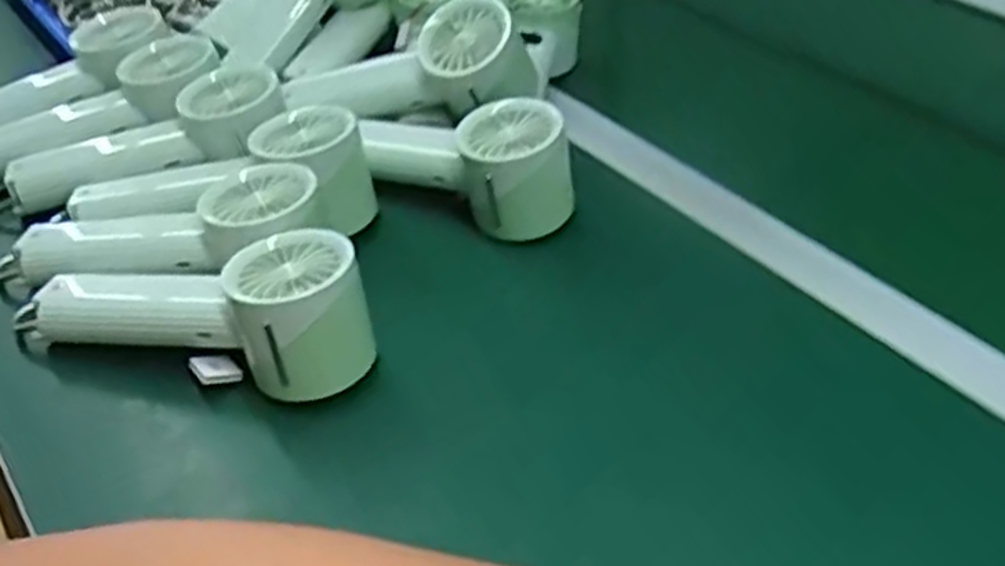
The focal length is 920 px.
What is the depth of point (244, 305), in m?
0.436
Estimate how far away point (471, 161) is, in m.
0.527
